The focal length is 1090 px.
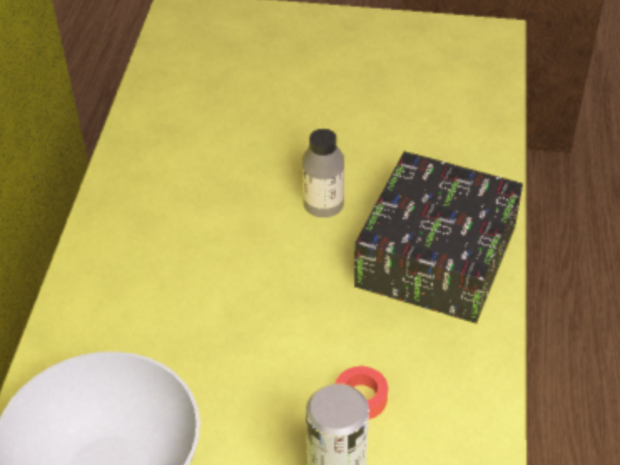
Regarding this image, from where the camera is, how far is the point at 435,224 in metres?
1.138

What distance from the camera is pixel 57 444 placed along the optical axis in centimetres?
103.1

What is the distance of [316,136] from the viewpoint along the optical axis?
1194 mm

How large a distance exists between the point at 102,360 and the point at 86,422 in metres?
0.063

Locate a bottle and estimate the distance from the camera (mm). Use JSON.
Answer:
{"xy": [323, 174], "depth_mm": 1200}

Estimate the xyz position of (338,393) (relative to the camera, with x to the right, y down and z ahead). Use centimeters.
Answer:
(2.4, 13.6, 91.5)

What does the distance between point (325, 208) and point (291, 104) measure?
0.206 metres

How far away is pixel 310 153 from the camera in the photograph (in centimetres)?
120.0

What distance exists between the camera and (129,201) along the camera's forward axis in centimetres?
127.1

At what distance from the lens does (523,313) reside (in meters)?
1.146

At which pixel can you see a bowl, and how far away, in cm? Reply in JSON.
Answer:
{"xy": [97, 439], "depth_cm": 104.2}

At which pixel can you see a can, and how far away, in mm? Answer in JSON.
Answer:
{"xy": [336, 447], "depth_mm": 903}

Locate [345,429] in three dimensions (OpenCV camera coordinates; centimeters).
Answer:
(2.9, 16.2, 89.1)

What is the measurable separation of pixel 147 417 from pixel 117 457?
46 millimetres

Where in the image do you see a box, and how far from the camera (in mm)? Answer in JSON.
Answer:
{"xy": [437, 236], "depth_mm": 1127}

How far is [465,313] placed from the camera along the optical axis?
113.1cm

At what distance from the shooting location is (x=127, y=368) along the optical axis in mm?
1041
